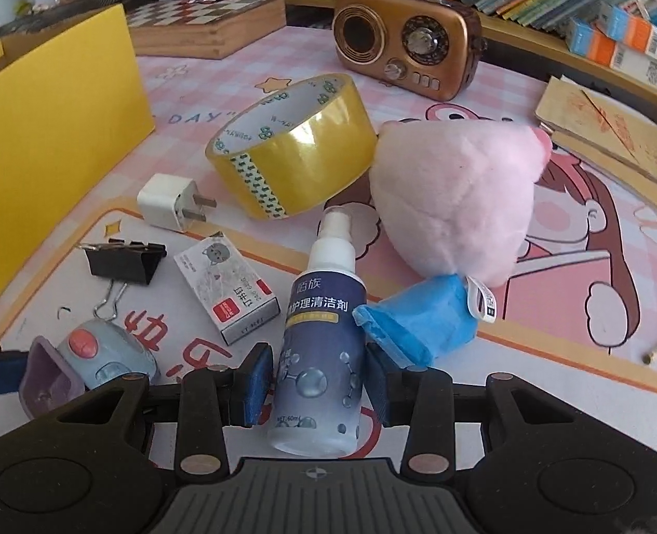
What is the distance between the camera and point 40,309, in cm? 18.2 cm from the camera.
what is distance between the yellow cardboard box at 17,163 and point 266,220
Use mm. About 167 mm, straight-line.
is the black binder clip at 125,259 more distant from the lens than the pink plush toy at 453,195 yes
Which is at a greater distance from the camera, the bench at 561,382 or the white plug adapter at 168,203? The white plug adapter.
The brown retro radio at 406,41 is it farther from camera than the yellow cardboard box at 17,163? yes
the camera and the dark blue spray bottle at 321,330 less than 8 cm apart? no
